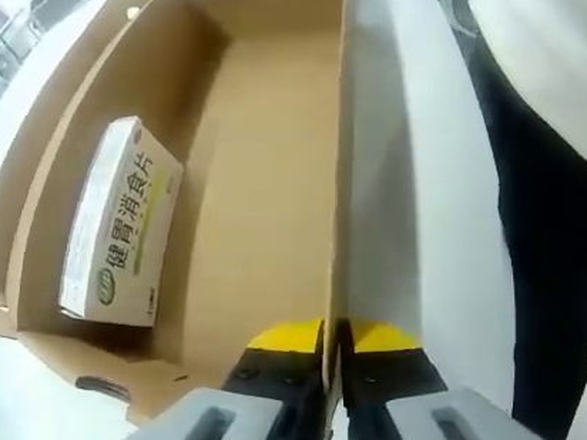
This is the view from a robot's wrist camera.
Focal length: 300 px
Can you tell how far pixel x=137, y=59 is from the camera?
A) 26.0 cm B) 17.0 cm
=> B) 17.0 cm
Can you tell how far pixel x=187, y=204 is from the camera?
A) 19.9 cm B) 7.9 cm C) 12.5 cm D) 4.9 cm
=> A) 19.9 cm
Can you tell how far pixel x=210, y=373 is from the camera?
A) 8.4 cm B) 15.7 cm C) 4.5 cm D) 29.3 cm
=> B) 15.7 cm
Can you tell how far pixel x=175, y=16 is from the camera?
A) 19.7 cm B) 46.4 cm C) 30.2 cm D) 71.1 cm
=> A) 19.7 cm
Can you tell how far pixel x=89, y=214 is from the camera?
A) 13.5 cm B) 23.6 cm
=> A) 13.5 cm
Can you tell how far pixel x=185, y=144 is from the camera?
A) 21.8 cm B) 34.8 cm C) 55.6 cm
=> A) 21.8 cm
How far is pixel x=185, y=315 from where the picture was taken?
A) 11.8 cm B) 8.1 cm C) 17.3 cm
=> C) 17.3 cm
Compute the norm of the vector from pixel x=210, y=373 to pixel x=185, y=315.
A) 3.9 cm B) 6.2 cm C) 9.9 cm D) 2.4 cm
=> A) 3.9 cm
